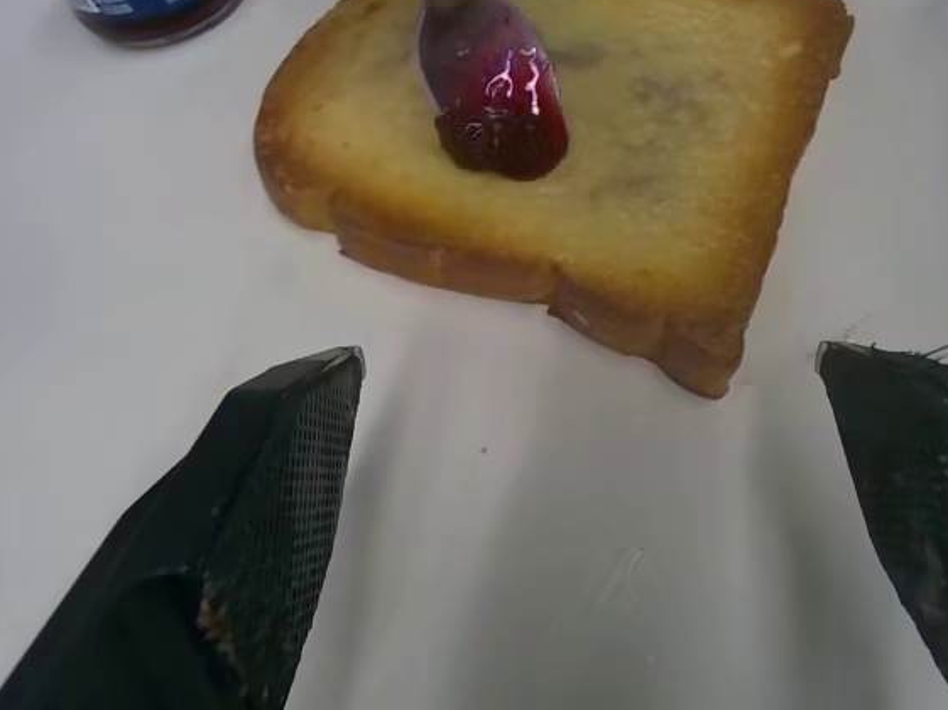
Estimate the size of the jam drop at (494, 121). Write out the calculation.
True size ≈ 2.6 cm
Edge pixels: (440, 136), (558, 104)
Apparent size = √((558 - 440)² + (136 - 104)²) = 122 px
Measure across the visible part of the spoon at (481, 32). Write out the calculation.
True size ≈ 2.4 cm
Edge pixels: (417, 49), (528, 20)
Apparent size = √((528 - 417)² + (49 - 20)²) = 115 px
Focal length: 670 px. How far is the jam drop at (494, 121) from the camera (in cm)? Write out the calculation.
Distance from the camera = focal length × true size / apparent size = 670 × 2.6 / 122 = 14.3 cm
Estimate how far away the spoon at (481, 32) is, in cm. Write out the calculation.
Distance from the camera = focal length × true size / apparent size = 670 × 2.4 / 115 = 14.0 cm
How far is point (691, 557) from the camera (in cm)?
11.8
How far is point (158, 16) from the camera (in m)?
0.207
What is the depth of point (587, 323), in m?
0.137
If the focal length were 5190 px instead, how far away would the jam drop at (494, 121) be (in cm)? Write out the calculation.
Distance from the camera = focal length × true size / apparent size = 5190 × 2.6 / 122 = 110.6 cm
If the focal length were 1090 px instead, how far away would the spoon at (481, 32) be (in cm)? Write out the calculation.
Distance from the camera = focal length × true size / apparent size = 1090 × 2.4 / 115 = 22.7 cm
